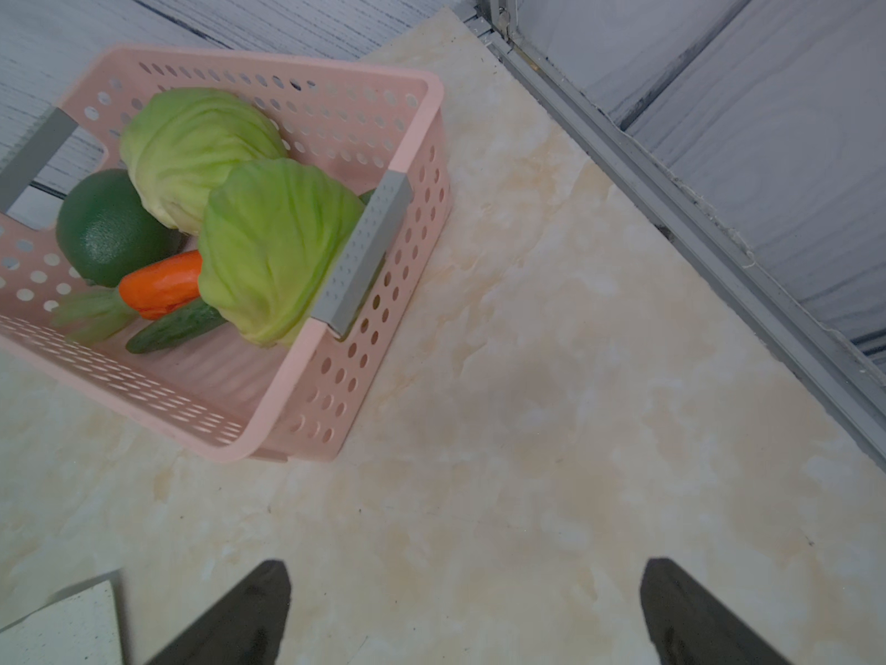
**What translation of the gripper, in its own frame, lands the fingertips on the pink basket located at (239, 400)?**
The gripper should go 0.149 m to the left, 0.051 m down and 0.139 m forward.

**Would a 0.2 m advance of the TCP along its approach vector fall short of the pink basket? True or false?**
false

